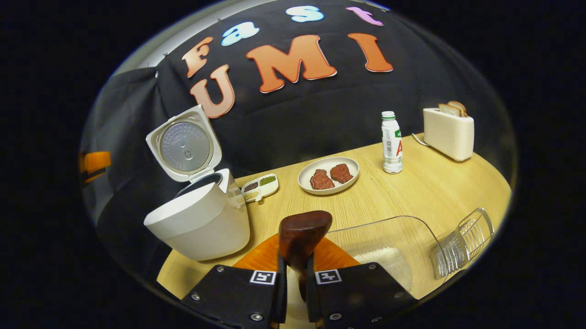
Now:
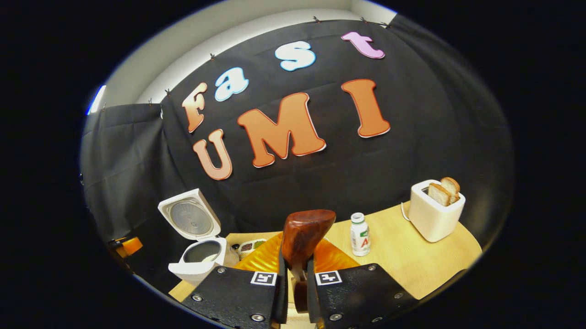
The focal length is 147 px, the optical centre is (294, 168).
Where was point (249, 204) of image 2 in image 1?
[251, 140]
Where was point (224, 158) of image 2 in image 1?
[226, 91]
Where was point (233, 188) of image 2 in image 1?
[234, 122]
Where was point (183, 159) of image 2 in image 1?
[177, 107]
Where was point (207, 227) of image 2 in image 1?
[204, 155]
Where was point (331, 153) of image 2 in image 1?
[341, 80]
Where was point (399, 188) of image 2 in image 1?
[408, 120]
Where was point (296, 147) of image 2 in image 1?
[308, 72]
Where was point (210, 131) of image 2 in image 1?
[213, 69]
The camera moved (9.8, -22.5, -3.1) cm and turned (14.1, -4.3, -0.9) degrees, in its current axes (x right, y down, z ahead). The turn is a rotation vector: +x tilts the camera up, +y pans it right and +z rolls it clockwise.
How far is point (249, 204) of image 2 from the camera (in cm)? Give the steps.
Same point in image 1: (251, 140)
Lens distortion: too large to triangulate
Depth by eye ≈ 83.0 cm
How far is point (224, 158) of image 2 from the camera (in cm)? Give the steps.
Same point in image 1: (226, 91)
Lens distortion: too large to triangulate
Depth by eye ≈ 77.2 cm
